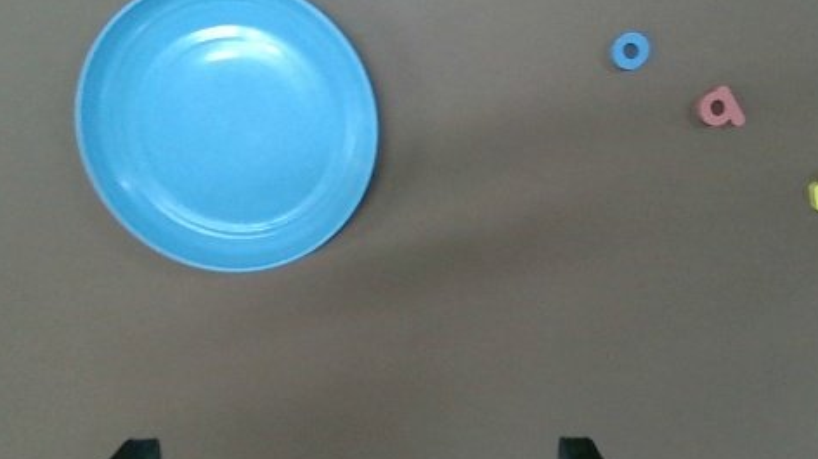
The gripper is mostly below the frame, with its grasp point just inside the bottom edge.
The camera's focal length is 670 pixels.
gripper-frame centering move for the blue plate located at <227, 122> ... left by 0.110 m, then up by 0.088 m
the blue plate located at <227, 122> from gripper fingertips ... 0.334 m
